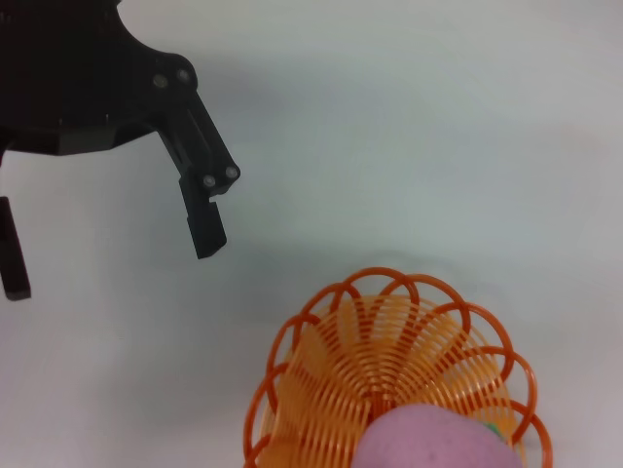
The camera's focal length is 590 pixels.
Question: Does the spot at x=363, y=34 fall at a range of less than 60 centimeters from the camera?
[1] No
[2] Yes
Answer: 2

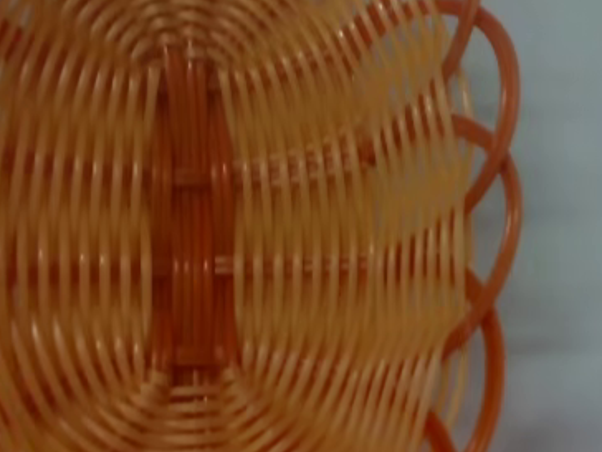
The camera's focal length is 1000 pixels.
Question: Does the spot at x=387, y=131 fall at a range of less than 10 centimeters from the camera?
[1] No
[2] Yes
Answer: 1

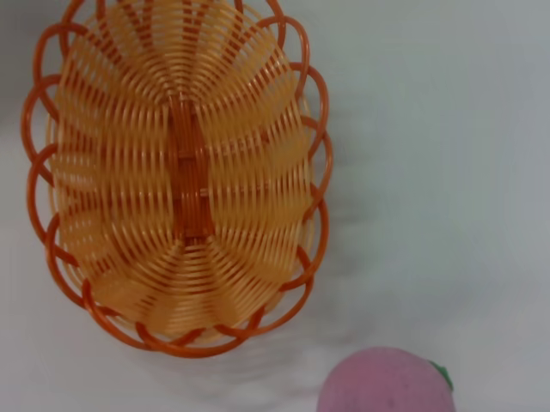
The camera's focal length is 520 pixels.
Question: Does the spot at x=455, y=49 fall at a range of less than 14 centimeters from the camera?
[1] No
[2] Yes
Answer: 1

